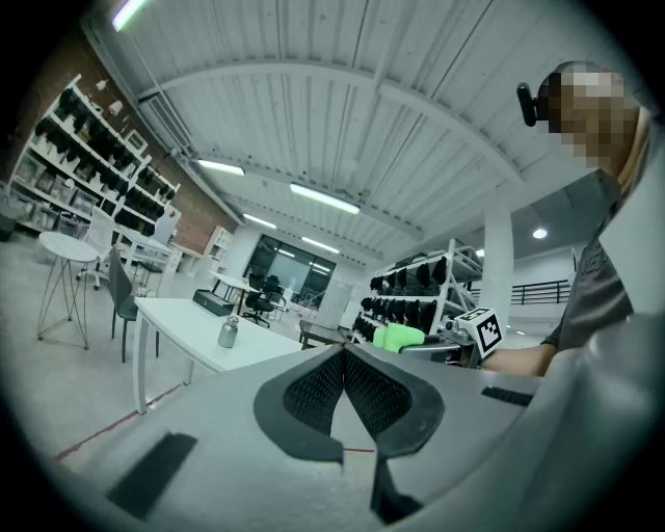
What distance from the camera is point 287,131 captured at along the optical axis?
67.78 inches

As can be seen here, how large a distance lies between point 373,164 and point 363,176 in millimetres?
293

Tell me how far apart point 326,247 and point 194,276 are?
14.211ft

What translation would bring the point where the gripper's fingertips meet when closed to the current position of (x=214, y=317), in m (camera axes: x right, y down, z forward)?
(-0.747, 0.252, 0.658)

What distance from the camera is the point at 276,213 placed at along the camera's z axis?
14.910 feet

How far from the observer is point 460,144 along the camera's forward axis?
1.118 metres

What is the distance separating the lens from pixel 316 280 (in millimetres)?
5402

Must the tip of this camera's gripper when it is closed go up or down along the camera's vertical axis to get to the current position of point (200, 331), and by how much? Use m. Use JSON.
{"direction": "down", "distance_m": 0.249}

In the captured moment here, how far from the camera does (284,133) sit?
1760 millimetres

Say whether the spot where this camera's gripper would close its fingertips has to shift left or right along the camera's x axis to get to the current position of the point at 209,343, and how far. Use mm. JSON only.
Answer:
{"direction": "left", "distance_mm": 560}

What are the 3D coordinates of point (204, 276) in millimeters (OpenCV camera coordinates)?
(-4425, 353, 4233)

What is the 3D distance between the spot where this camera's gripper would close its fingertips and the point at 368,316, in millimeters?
2930

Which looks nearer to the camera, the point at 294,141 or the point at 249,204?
the point at 294,141

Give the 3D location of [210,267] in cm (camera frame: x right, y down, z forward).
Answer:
(-452.7, 4.8, 463.9)

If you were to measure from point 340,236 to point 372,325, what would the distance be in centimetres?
298.6

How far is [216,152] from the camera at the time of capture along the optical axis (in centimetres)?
239.1

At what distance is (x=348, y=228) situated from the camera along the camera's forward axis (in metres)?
3.967

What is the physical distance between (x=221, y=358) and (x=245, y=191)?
4.720 m

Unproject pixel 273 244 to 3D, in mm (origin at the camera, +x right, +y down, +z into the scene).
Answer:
(-2374, -786, 5457)

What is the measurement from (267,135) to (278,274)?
428.2cm

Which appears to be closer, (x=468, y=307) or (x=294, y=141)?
(x=468, y=307)

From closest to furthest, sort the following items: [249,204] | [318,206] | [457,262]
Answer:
[457,262]
[318,206]
[249,204]

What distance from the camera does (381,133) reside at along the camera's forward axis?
1.407 meters

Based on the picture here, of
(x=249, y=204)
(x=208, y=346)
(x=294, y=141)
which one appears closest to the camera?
(x=208, y=346)

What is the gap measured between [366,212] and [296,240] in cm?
334.2

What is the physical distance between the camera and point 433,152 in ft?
4.449
